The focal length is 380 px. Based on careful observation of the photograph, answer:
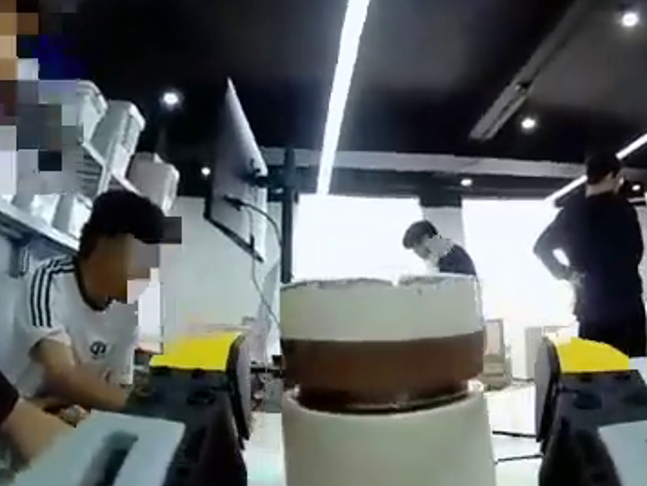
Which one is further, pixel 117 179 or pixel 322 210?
pixel 322 210

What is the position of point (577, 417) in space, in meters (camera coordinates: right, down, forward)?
(0.052, 0.042, 0.065)

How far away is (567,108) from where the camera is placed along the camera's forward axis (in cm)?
317.1

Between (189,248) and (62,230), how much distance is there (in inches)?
117.14

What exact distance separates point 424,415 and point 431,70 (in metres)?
3.283

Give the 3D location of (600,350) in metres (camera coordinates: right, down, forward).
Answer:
(0.074, 0.034, 0.084)

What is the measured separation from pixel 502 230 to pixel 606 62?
9.792ft

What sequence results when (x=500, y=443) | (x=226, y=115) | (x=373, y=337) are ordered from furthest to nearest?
(x=226, y=115) → (x=500, y=443) → (x=373, y=337)

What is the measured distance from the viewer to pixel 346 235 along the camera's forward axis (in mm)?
5022

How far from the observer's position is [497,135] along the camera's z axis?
3825 millimetres

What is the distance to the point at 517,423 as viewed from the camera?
0.587 meters

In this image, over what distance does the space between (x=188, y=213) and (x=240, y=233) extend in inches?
164.83

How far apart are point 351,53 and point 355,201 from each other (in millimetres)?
3077

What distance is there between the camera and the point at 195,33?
255.0cm

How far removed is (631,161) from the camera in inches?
155.85

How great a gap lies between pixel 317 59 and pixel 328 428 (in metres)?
3.091

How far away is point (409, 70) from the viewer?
9.547 ft

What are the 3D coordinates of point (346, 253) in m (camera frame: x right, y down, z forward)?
(0.289, 0.140, 4.937)

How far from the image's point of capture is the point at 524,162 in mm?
4324

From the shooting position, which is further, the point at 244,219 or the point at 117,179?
the point at 117,179

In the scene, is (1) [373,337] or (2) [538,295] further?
(2) [538,295]

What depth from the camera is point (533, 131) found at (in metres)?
3.680

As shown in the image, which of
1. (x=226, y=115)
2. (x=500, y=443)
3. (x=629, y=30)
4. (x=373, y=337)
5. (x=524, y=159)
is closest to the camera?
(x=373, y=337)
